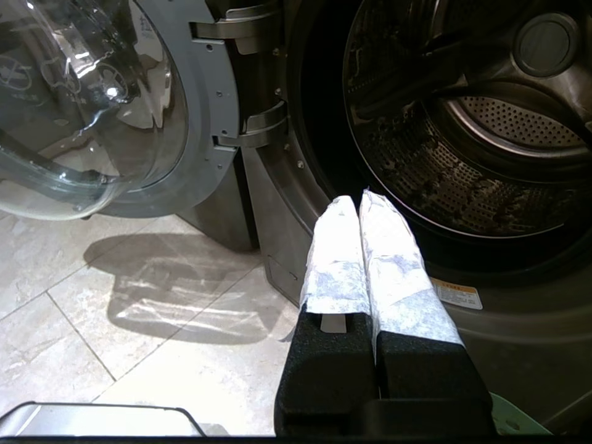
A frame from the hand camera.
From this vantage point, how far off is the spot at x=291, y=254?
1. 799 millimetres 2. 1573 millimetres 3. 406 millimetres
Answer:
1. 799 millimetres
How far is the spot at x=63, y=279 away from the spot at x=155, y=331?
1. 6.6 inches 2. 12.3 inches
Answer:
2. 12.3 inches
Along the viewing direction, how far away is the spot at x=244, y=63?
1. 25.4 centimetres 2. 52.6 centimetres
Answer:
2. 52.6 centimetres
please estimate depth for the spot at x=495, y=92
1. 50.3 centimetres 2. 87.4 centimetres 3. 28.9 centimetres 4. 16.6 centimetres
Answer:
2. 87.4 centimetres
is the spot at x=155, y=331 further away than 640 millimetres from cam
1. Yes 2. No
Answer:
1. Yes
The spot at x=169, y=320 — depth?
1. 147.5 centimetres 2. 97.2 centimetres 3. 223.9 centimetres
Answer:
2. 97.2 centimetres
